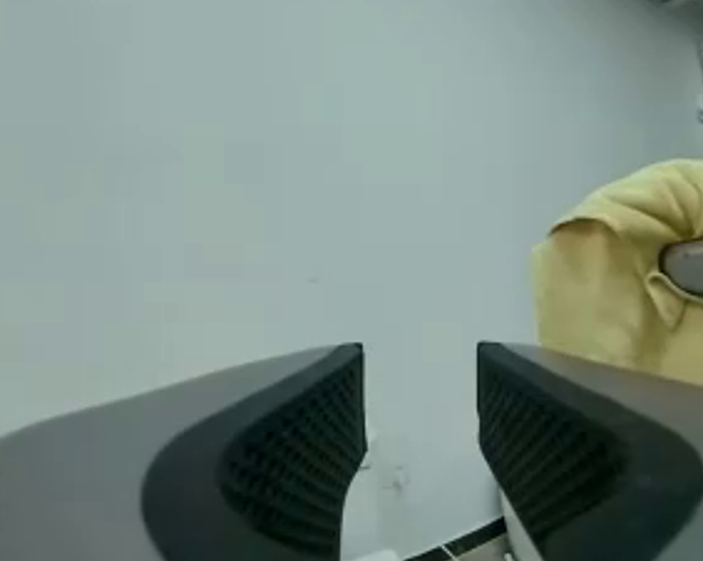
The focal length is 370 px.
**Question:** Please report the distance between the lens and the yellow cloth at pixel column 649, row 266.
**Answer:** It's 6.3 in away.

